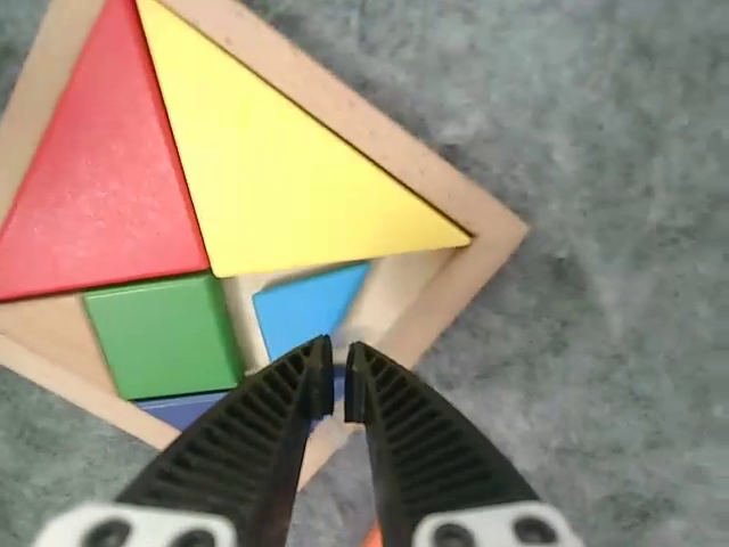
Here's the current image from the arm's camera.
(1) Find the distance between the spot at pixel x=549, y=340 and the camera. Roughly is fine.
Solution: ~16 centimeters
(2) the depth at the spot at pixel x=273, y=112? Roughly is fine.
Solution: ~12 centimeters
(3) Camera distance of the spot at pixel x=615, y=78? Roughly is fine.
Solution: ~13 centimeters
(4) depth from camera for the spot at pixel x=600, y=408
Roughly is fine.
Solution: ~17 centimeters
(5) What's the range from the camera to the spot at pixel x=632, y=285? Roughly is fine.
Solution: ~15 centimeters
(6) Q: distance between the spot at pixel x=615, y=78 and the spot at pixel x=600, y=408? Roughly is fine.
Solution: ~10 centimeters
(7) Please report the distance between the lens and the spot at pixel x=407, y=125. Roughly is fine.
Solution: ~14 centimeters
